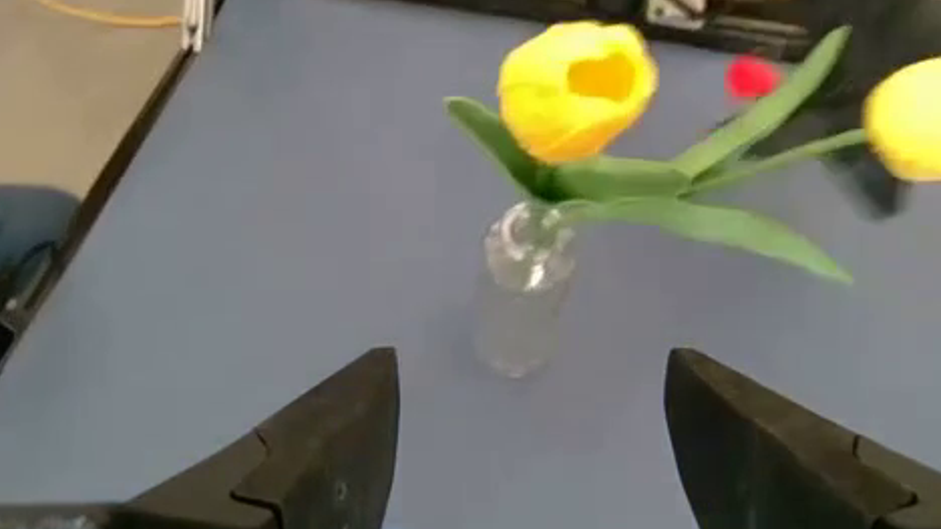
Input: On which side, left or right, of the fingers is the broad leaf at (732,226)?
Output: right
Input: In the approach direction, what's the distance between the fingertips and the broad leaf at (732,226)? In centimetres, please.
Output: 14.2
